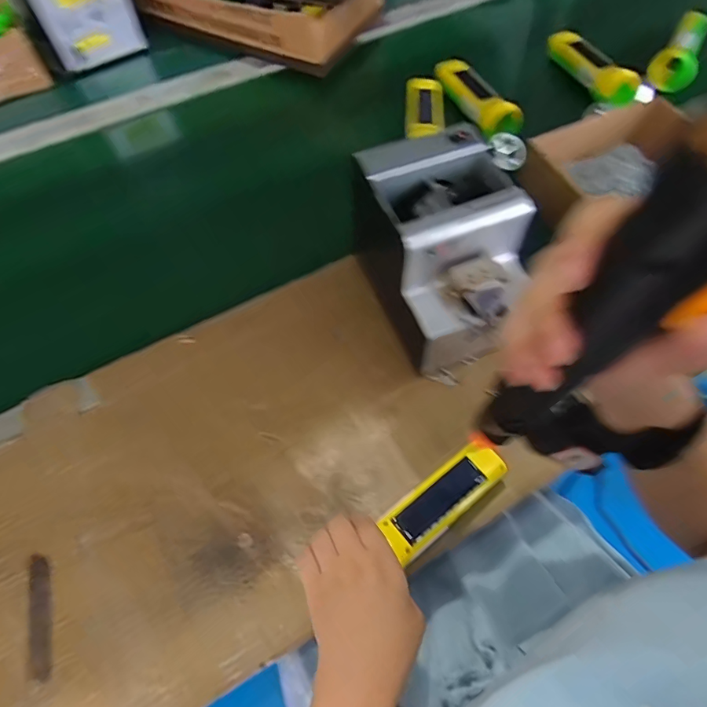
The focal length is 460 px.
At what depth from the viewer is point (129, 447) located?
1.516ft

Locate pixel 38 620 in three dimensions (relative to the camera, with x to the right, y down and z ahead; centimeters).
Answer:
(-26.4, 22.6, 38.4)

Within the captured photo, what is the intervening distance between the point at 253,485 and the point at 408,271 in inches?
9.67

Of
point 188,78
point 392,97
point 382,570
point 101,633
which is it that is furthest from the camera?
point 392,97

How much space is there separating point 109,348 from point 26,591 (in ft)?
2.17

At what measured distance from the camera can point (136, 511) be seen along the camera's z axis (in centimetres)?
42.7

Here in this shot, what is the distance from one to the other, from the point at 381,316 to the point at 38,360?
28.63 inches

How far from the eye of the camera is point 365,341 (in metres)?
0.52

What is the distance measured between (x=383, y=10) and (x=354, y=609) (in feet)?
2.87

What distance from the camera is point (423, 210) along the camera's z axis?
45.3 centimetres

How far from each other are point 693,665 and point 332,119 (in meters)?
0.93

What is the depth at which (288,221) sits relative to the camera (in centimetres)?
104.9

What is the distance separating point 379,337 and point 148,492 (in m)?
0.28

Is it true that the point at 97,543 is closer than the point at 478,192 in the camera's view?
Yes

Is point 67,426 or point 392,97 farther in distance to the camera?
point 392,97

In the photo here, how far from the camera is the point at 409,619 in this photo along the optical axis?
31.4 cm

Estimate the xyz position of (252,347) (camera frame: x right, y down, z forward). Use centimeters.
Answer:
(-11.1, -0.4, 52.2)

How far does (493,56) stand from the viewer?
1021 mm

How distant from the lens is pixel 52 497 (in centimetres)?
43.8

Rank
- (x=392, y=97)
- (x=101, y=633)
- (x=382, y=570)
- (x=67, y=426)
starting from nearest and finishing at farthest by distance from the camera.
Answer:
(x=382, y=570)
(x=101, y=633)
(x=67, y=426)
(x=392, y=97)

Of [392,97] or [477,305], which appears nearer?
[477,305]

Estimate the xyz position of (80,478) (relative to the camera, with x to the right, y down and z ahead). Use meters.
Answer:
(-0.261, 0.122, 0.447)

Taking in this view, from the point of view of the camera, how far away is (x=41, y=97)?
2.489 feet
